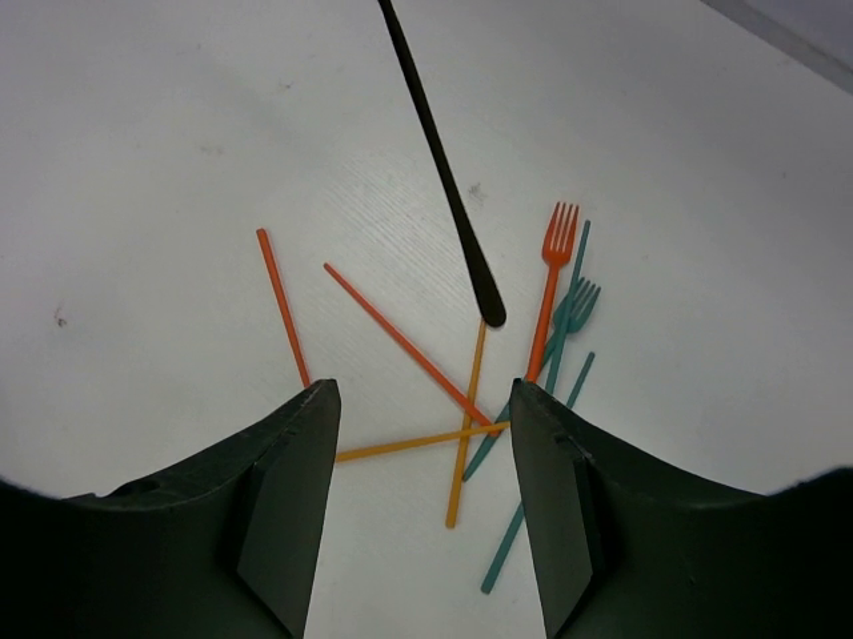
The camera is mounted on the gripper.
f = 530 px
Toward the orange fork located at (557,245), the teal stick located at (487,586) must move in the image in this vertical direction: up.
From the teal stick located at (487,586), the jaws are off to the left as seen in the photo.
Side of the gripper the orange fork located at (557,245) is on (as seen in the image): right
